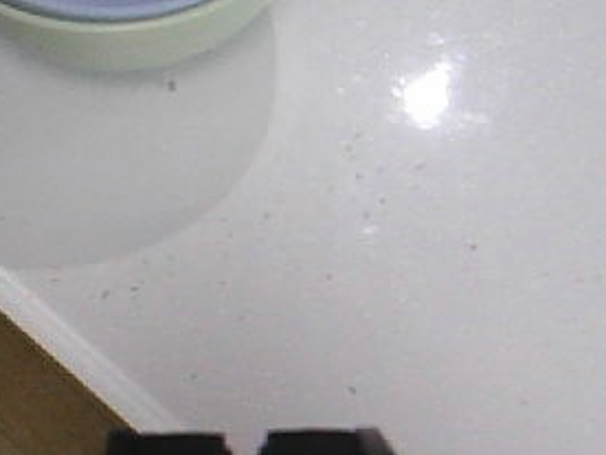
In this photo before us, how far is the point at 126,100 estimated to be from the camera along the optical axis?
1.187 feet

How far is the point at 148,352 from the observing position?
32.4 centimetres

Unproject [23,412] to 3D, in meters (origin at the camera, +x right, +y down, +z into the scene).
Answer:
(-0.279, 0.184, 1.062)

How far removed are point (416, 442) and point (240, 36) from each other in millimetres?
151

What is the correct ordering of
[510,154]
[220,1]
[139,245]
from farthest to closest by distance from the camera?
[510,154] > [139,245] > [220,1]

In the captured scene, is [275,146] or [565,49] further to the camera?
[565,49]

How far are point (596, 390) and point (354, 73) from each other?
12.9 cm

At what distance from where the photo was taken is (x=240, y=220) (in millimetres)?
345

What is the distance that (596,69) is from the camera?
0.379 meters

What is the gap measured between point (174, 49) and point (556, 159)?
132 mm

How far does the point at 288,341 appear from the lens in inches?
12.95

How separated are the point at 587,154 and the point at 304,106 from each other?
9.4 cm

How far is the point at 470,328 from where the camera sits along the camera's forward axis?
0.335m

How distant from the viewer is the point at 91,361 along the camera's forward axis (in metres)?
0.323

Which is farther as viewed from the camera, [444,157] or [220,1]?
[444,157]

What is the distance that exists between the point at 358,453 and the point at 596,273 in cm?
25.1

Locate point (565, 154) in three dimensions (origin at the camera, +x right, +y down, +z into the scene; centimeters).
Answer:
(8.6, -2.4, 36.4)

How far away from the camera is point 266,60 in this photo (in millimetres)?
372

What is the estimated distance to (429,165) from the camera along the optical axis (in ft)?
1.175

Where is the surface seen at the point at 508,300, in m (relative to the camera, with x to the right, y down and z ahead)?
(0.063, 0.022, 0.340)

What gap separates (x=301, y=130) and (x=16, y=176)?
0.095 meters

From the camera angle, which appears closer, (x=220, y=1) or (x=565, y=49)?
(x=220, y=1)

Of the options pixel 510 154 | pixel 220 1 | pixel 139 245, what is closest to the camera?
pixel 220 1
